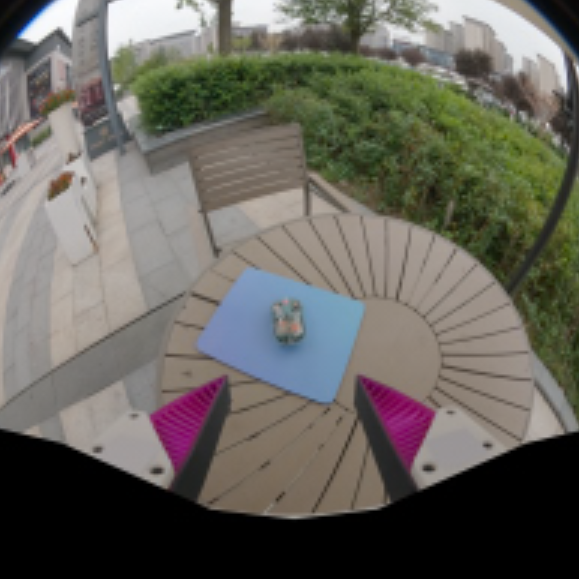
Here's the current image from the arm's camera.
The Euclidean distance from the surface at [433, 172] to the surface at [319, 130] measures 110 centimetres.
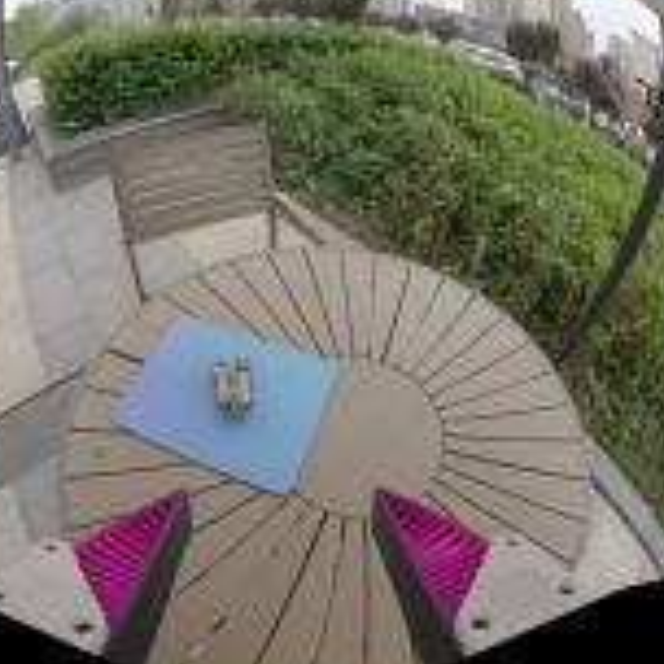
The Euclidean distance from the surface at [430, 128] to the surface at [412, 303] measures 167 centimetres.
